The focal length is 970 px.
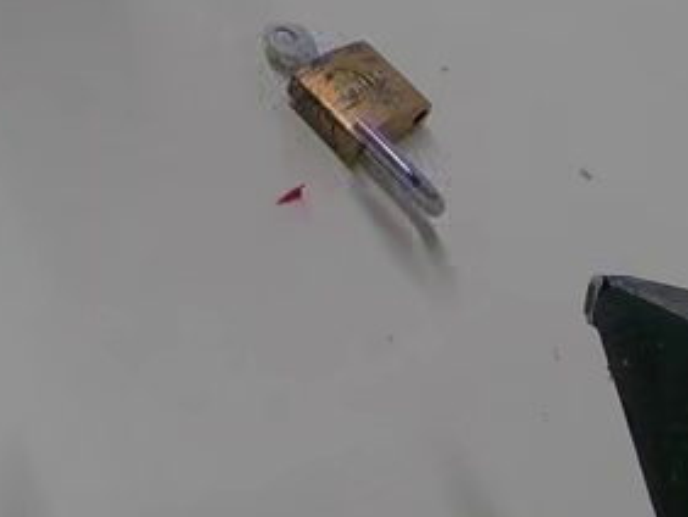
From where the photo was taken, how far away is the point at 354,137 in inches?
8.28

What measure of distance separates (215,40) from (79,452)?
4.14 inches

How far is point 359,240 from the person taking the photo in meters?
0.20

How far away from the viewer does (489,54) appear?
24.0 cm

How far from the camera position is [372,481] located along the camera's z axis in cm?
17.8

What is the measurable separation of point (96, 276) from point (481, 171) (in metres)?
0.09

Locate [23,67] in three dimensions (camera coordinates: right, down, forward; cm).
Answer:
(-7.1, -4.3, 20.6)

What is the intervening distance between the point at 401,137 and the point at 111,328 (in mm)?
80

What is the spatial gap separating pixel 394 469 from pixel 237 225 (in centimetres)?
5.7

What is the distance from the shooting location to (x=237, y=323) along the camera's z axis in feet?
0.61

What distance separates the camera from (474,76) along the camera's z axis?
23.5 cm

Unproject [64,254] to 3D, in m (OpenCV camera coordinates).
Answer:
(-0.055, -0.001, 0.185)

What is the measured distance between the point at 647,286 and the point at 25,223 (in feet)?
0.41

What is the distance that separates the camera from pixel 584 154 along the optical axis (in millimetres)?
230

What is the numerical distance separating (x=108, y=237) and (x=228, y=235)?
25 mm

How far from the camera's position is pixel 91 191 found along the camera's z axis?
7.64 inches

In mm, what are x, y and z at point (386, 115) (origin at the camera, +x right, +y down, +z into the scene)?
(9, -31, 215)

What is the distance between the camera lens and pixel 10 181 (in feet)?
0.62
